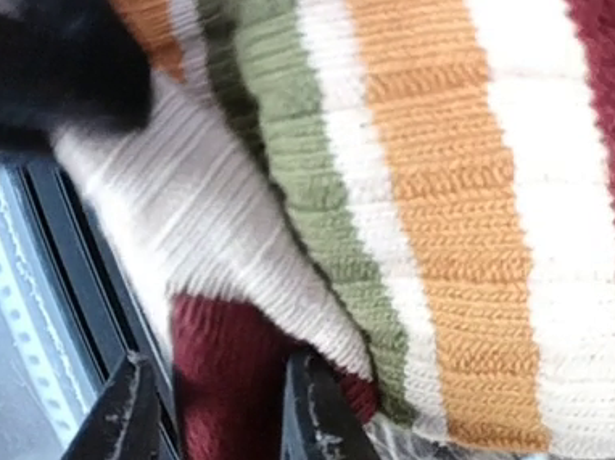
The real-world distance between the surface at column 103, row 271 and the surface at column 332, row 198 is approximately 0.10 m.
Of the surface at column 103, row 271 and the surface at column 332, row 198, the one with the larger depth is the surface at column 103, row 271.
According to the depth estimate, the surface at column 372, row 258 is 0.07 m from the camera.
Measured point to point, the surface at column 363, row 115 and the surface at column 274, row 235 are 0.02 m apart.
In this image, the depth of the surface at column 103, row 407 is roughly 0.06 m.
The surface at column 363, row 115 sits 0.06 m from the camera.
